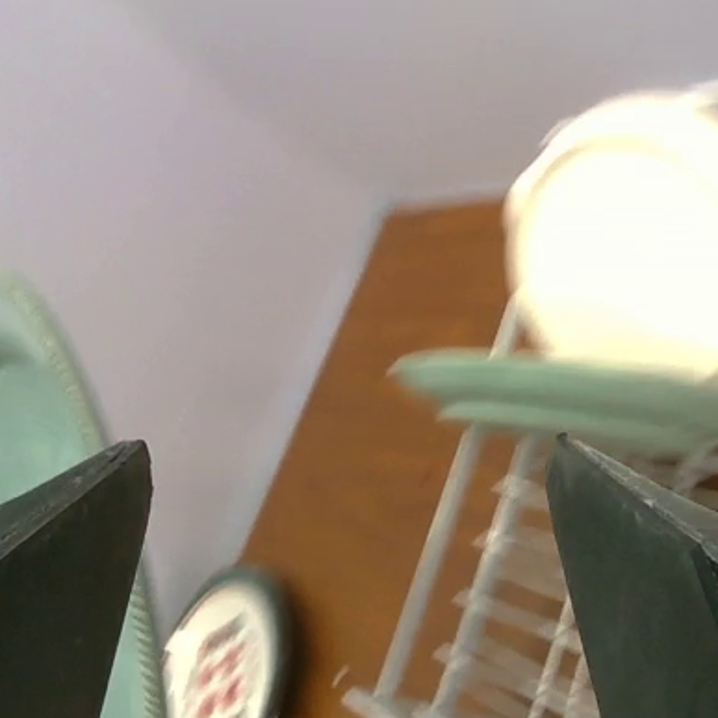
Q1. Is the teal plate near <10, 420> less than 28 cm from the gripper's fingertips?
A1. Yes.

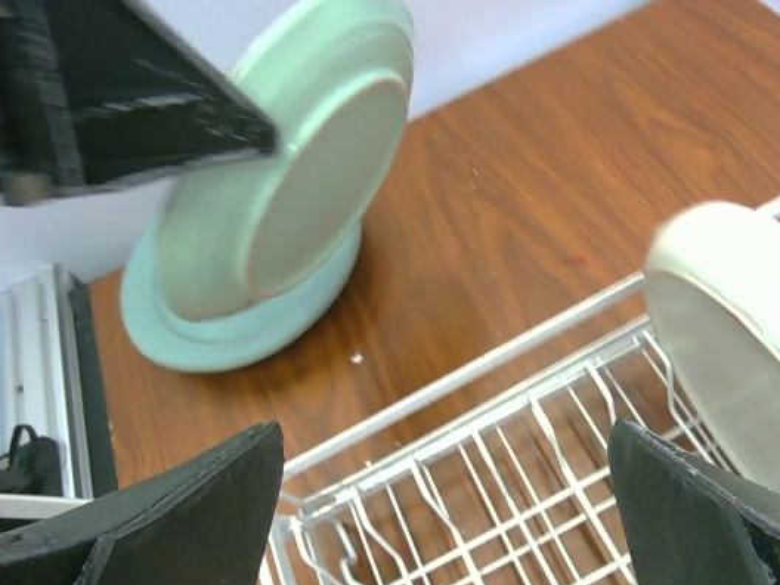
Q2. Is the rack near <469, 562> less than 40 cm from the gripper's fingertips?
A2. Yes.

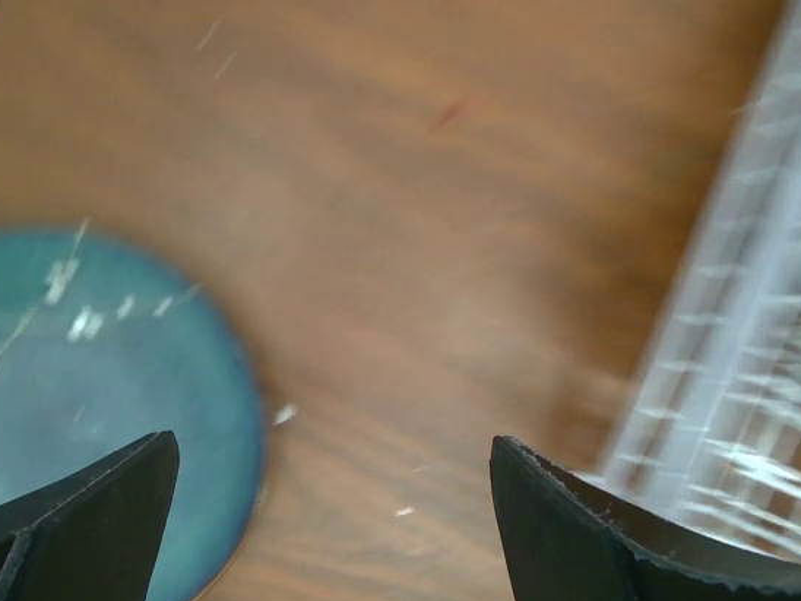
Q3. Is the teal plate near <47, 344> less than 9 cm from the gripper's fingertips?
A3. No.

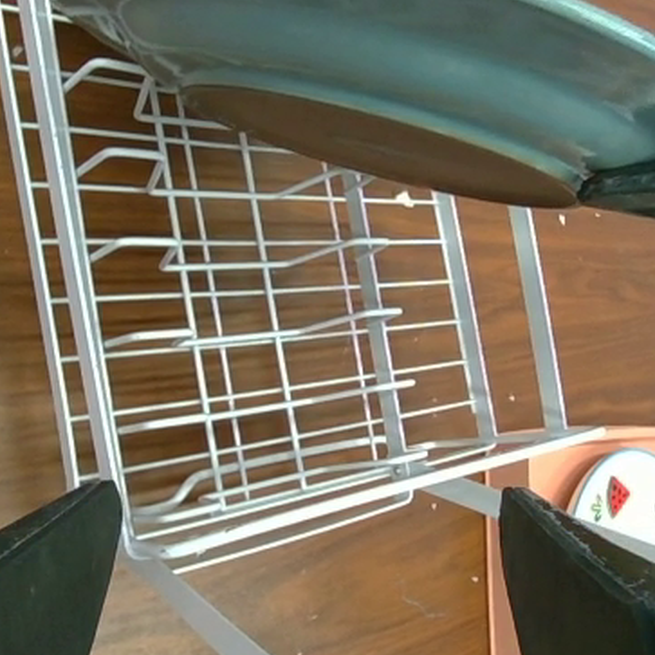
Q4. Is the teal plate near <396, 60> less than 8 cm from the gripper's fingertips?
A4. No.

